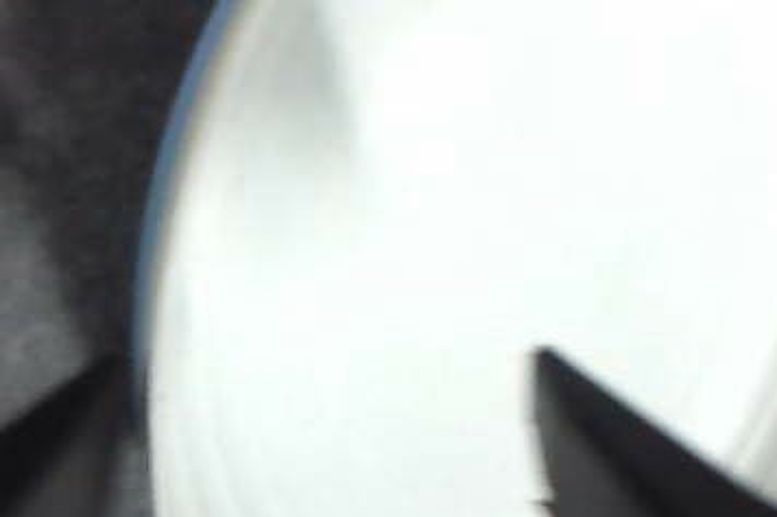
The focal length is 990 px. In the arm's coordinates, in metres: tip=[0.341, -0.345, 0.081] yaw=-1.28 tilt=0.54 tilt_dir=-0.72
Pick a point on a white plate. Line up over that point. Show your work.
White plate: at (592, 62)
Going straight down, the gripper lands at: (244, 319)
Error right in the image ≈ 0.072 m
Error up in the image ≈ 0.039 m
Image right, in the arm's axes = (cos(yaw), sin(yaw)) = (cos(-1.28), sin(-1.28)) = (0.287, -0.958)
Image up, in the arm's axes = (-sin(yaw), cos(yaw)) = (0.958, 0.287)
Move = error right × image right + error up × image up = 0.072 × (0.287, -0.958) + 0.039 × (0.958, 0.287) = (0.058, -0.058) m
Target = tip + move = (0.341, -0.345) + (0.058, -0.058) = (0.399, -0.403) m
Distance to move = √(0.058² + (-0.058)²) = 0.082 m
Lined up before moving (within 0.02 m)? 0.082 ≥ 0.02, so no
